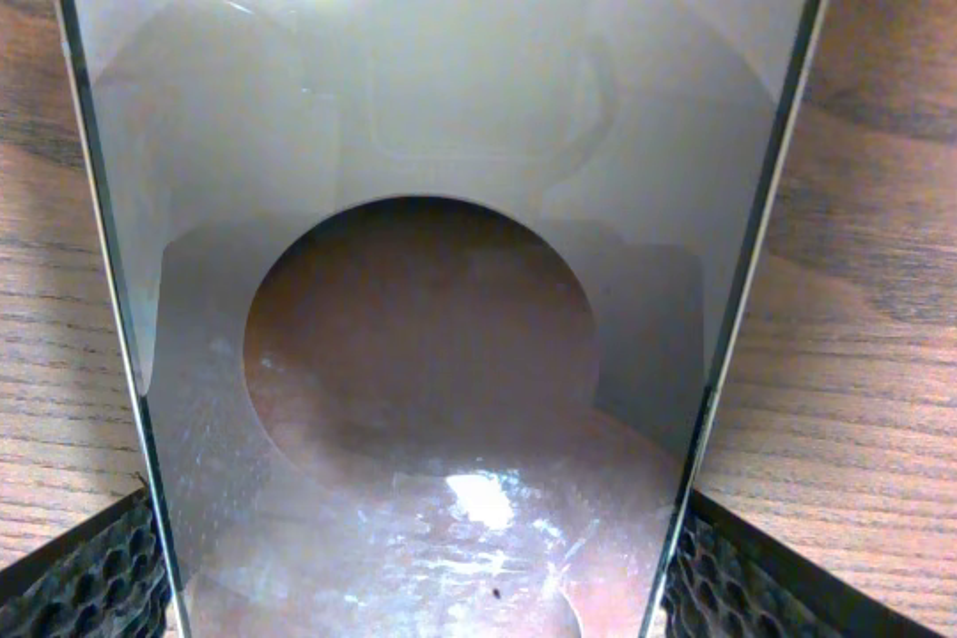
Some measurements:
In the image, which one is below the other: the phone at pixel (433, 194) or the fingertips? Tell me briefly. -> In the image, the fingertips are below the phone at pixel (433, 194).
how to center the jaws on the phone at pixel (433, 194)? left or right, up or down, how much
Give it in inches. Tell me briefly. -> I'd say 0.2 inches right and 2.1 inches up.
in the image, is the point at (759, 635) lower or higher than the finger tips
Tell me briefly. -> The point at (759, 635) is lower in the image.
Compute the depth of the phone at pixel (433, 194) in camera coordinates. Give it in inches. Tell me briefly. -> That's 2.8 inches.
